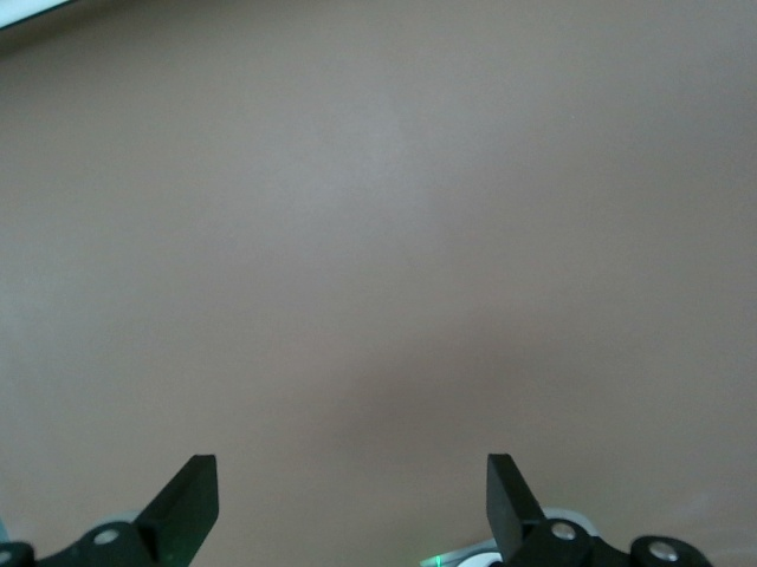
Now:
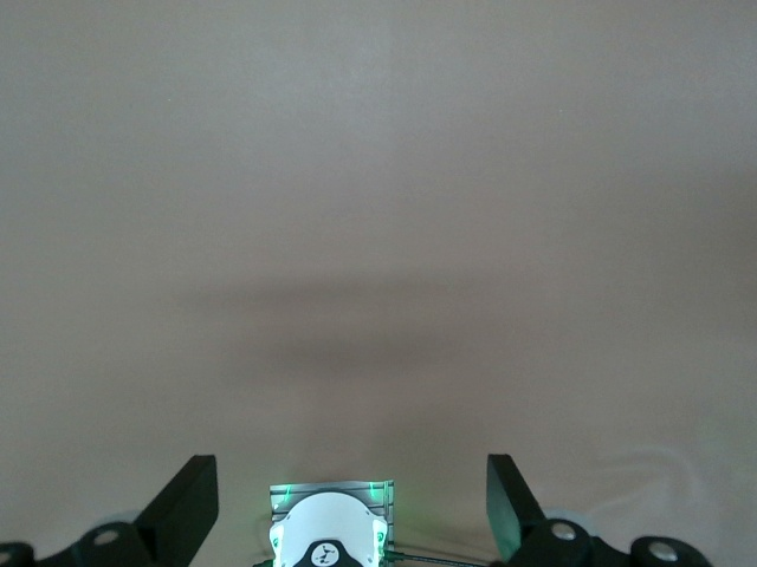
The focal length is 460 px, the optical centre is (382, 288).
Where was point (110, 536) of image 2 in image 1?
on the gripper
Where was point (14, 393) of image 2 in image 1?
hidden
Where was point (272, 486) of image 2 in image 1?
[424, 563]
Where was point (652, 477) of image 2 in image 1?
out of view
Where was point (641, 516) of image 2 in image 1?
out of view
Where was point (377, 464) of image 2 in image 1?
hidden
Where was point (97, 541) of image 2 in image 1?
on the gripper
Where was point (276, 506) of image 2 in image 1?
out of view
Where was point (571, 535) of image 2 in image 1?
on the gripper
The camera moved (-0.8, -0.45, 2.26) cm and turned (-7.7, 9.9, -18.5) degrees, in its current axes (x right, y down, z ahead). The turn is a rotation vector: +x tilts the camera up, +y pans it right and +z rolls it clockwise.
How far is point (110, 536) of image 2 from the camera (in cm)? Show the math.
Match in image 1: it moves with the camera, so can't triangulate
Depth by eye: about 10.2 cm
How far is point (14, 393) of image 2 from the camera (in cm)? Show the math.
Match in image 1: hidden, so can't triangulate
Depth by eye: about 63.6 cm
